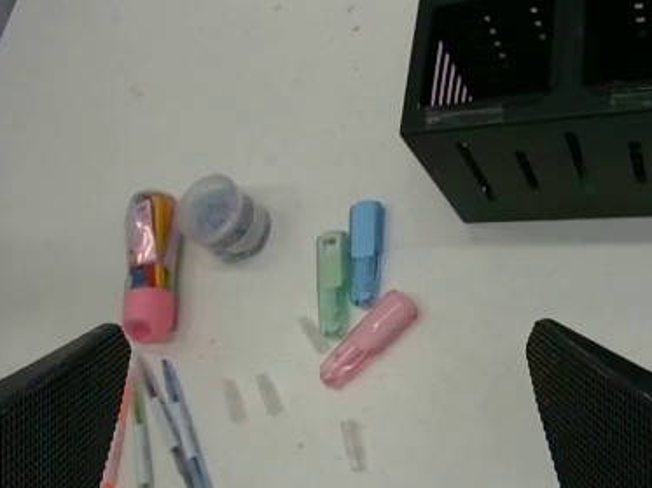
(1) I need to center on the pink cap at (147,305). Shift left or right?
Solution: Looks like left.
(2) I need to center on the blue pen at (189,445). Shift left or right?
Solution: Looks like left.
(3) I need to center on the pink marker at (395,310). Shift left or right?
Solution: Looks like right.
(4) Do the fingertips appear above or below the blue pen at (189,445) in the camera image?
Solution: The fingertips appear above the blue pen at (189,445) in the camera image.
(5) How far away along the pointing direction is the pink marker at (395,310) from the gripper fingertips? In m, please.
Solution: The pink marker at (395,310) is 0.188 m ahead.
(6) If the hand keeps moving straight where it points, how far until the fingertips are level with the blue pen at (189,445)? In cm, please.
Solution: I'd say 13.2 cm.
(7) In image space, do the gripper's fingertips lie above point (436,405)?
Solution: Yes.
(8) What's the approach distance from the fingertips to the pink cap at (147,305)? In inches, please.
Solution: Roughly 9.2 in.
